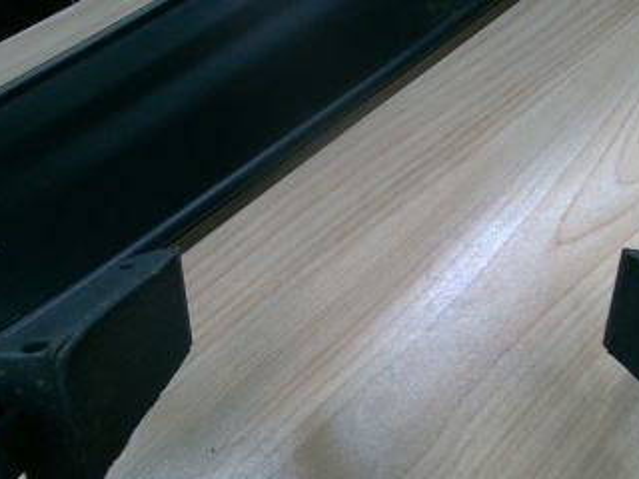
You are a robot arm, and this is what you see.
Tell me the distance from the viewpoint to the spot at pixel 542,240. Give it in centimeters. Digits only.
14
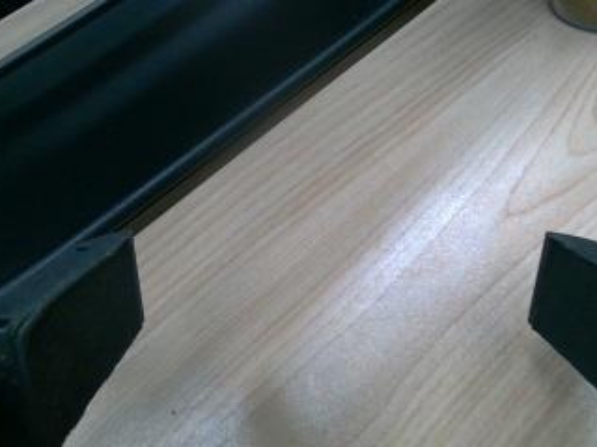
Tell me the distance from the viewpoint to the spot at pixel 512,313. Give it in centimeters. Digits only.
12
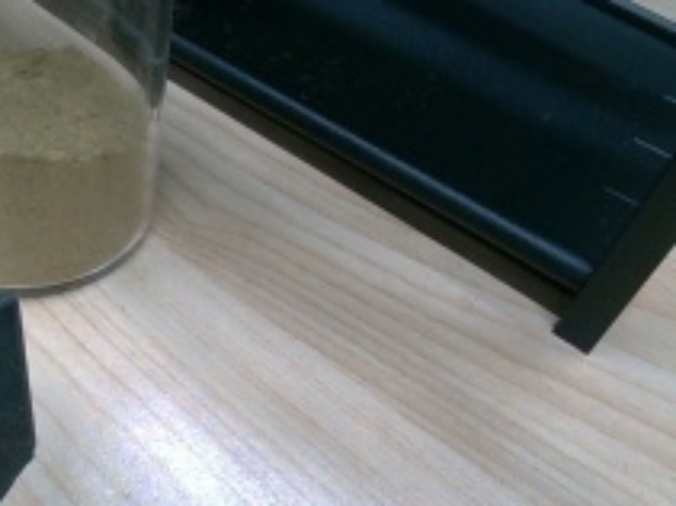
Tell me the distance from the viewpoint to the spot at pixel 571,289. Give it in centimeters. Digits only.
18
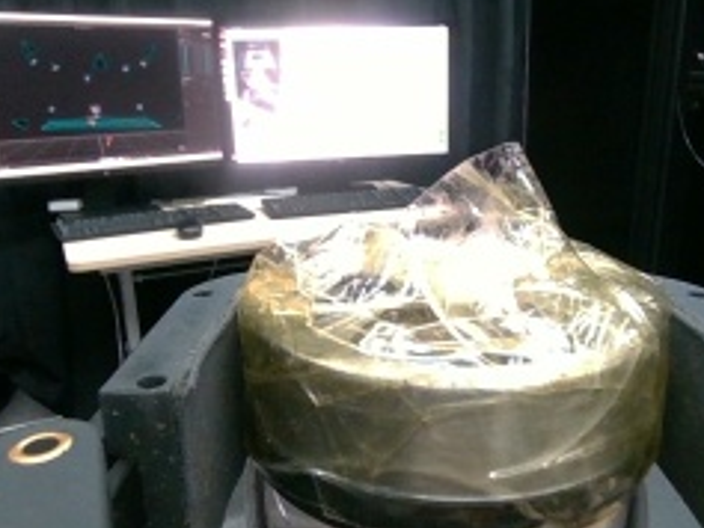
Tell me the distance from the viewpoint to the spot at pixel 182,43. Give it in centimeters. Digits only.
185
